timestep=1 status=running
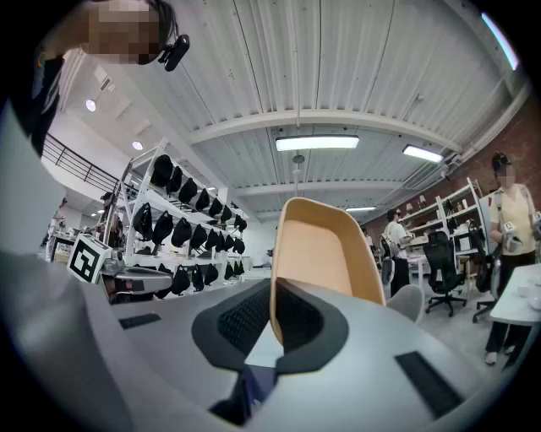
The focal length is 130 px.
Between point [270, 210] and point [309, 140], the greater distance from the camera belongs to point [270, 210].
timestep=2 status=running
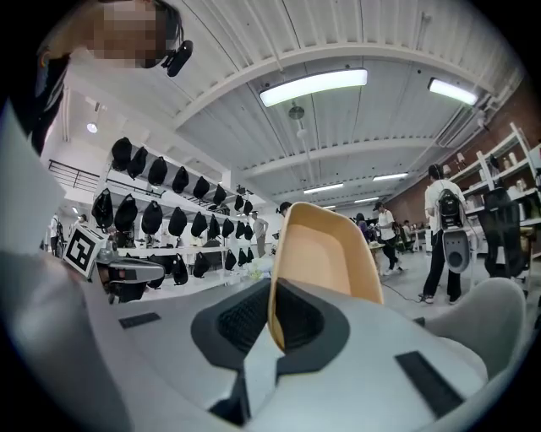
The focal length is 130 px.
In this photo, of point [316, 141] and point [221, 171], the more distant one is point [221, 171].
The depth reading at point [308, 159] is 8 feet.
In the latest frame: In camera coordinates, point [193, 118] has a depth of 5 feet.
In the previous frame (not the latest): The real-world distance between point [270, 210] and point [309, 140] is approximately 12 feet.
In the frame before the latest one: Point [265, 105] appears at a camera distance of 4 feet.
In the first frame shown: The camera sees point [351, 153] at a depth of 7 feet.
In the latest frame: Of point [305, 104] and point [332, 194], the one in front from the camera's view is point [305, 104].
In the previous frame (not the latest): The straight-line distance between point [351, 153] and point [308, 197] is 7 feet.
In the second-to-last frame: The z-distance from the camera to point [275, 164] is 8 feet.
